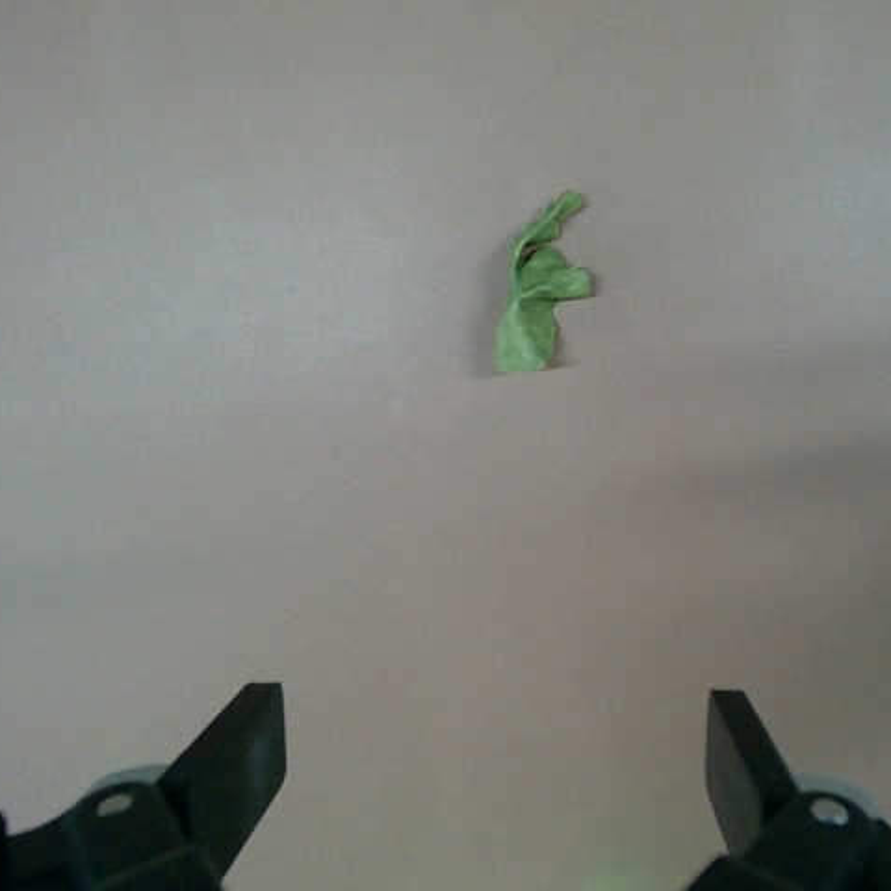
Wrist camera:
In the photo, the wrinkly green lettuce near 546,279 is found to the right of the gripper.
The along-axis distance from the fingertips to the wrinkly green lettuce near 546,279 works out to 0.39 m.
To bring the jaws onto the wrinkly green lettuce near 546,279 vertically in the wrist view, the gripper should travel 0.16 m up.
